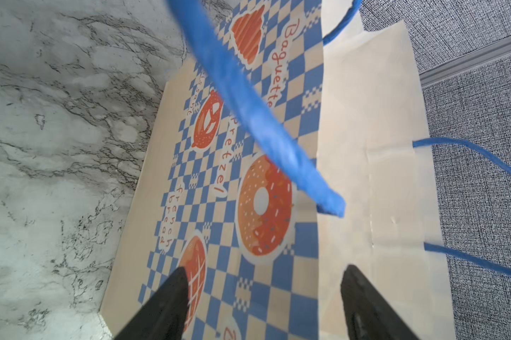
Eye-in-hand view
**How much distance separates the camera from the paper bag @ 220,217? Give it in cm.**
14 cm.

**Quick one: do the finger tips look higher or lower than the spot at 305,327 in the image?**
Higher.

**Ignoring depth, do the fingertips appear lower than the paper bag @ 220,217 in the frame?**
Yes.

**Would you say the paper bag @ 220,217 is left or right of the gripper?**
Left.

